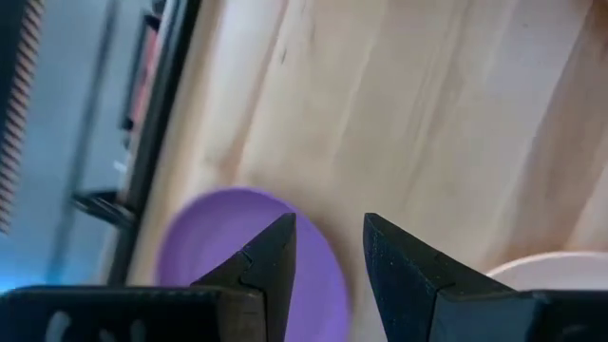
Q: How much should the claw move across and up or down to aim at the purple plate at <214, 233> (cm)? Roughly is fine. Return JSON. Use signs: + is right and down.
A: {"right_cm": -10, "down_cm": 10}
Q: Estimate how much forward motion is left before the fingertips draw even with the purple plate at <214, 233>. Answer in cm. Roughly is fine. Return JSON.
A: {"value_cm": 17}
